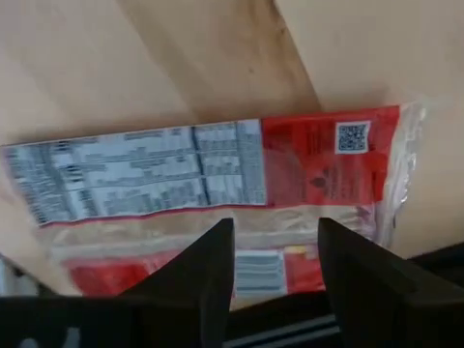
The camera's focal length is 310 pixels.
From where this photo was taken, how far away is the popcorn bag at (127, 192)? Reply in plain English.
Maybe 132 mm.
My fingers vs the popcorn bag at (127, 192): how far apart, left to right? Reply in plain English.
It comes to 62 mm left.
